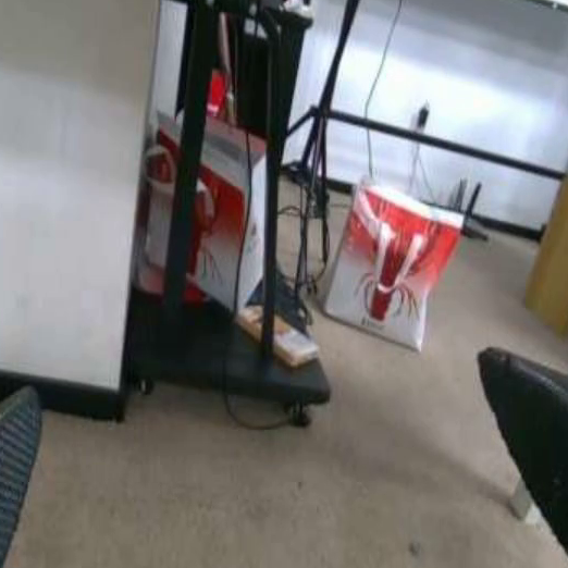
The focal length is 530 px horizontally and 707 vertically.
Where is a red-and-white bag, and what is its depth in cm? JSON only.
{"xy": [393, 263], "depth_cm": 139.8}
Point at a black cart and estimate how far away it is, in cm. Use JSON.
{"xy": [224, 345], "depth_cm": 107.3}
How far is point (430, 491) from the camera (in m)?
0.994
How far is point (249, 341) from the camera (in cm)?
110.4
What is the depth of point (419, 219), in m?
1.385
